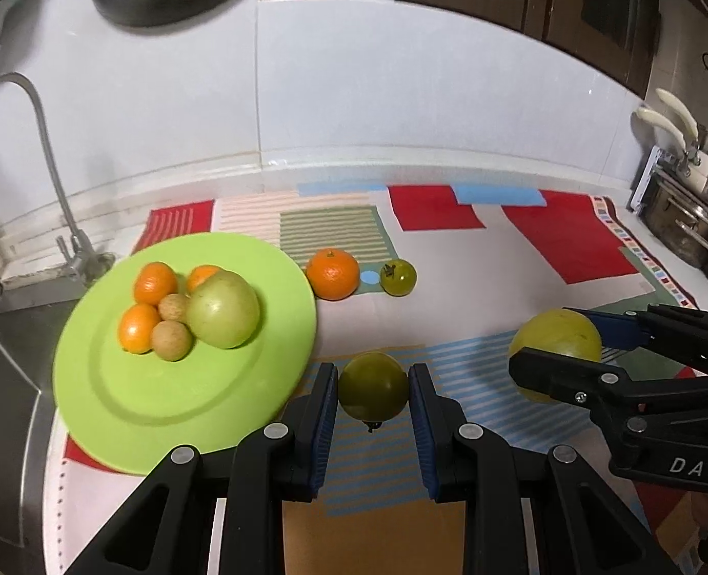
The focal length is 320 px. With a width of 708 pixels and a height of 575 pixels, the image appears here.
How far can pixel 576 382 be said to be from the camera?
9.6 centimetres

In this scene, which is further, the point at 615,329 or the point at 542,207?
the point at 542,207

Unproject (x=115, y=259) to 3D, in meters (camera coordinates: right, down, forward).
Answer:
(-0.277, -0.033, 0.287)

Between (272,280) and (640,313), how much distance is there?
251 mm

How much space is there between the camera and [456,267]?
28.5 cm

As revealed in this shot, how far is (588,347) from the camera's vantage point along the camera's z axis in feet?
0.371

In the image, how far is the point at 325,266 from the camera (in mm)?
231

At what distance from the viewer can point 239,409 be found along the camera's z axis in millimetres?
162

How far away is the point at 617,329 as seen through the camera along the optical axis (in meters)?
0.123

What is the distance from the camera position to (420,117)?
1.120 feet

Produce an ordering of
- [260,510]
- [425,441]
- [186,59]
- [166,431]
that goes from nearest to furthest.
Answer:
[260,510] < [425,441] < [166,431] < [186,59]

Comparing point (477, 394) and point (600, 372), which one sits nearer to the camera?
point (600, 372)

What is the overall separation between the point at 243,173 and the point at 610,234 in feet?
1.742

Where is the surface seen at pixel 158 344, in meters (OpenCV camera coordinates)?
(-0.130, 0.036, 0.177)

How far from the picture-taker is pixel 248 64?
0.859 ft

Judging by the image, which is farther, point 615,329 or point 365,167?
point 365,167

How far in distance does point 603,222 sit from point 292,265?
49.2cm

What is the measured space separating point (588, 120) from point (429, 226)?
14.48 inches

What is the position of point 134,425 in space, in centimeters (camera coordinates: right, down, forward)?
(-13.7, 8.3, 14.5)

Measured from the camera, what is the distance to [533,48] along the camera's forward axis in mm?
277

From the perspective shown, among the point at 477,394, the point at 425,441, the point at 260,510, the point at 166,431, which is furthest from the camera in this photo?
the point at 477,394

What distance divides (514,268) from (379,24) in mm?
303

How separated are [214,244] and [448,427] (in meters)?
0.255
